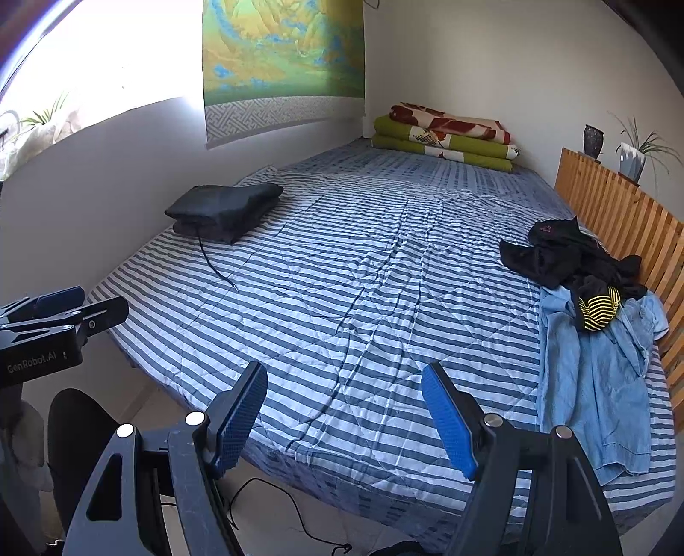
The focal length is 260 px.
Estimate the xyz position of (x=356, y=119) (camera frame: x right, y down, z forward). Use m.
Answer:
(0.086, -1.148, 1.461)

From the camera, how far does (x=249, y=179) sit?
0.85 m

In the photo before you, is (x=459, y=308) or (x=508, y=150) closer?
(x=459, y=308)

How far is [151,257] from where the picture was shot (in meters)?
0.55

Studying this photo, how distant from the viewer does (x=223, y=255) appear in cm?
52.5

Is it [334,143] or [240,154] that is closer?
[240,154]

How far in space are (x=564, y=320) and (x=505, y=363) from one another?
15.3cm

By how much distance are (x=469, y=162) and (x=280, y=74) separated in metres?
1.00

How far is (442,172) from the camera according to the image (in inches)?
37.46

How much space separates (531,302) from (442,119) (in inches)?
46.73

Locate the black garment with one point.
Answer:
(555, 252)

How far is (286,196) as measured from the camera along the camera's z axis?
76.0 centimetres

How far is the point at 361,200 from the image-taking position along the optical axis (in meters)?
0.71

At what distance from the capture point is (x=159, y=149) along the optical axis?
1.724ft

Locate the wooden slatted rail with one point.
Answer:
(619, 222)

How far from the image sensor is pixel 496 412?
0.804 feet

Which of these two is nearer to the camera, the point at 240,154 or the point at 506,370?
the point at 506,370

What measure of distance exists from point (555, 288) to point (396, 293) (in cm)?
30.9

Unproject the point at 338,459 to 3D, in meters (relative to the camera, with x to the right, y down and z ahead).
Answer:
(-0.005, 0.157, 0.212)
